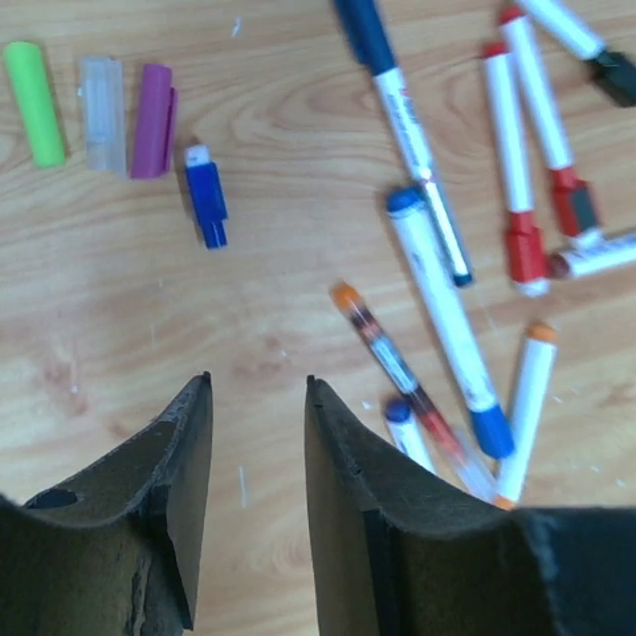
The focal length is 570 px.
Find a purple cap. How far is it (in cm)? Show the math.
Position in the image: (150, 166)
Opposite edges: (149, 177), (163, 67)
Apparent span = sqrt((163 - 149)^2 + (177 - 67)^2) = 111 px
Real span ≈ 4.0 cm
Distance from the camera = focal length * real span / apparent span = 570 * 4.0 / 111 = 20.5 cm
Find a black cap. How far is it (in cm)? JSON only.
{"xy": [619, 78], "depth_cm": 24.5}
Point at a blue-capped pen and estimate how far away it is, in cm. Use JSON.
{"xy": [369, 29], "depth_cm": 21.9}
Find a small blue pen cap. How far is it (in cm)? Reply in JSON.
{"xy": [490, 423], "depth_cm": 27.7}
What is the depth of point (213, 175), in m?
0.220
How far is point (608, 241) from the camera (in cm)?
27.3
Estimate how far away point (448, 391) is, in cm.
28.4
